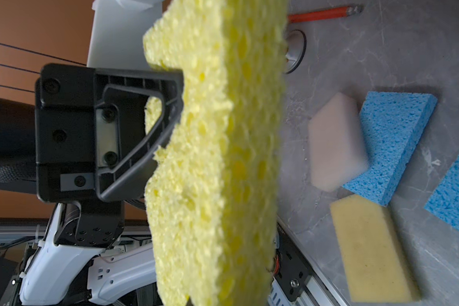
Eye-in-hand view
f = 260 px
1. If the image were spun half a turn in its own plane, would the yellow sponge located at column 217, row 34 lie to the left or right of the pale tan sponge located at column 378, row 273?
right
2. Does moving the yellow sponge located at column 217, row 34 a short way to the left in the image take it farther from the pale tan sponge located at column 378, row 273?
yes
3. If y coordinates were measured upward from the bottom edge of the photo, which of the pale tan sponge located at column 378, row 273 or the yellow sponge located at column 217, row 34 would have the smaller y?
the pale tan sponge
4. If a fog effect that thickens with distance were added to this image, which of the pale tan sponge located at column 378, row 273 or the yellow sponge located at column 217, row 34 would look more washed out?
the pale tan sponge
